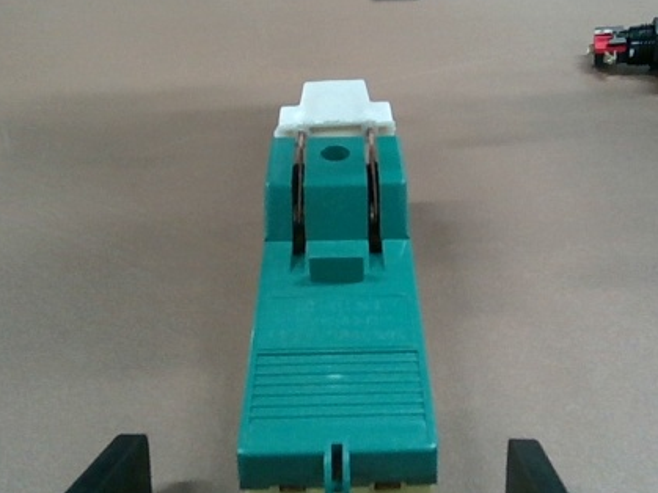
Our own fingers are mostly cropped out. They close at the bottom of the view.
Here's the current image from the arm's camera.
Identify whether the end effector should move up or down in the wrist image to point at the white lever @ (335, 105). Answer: Needs to go up.
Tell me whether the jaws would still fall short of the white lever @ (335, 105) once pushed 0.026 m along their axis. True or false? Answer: True
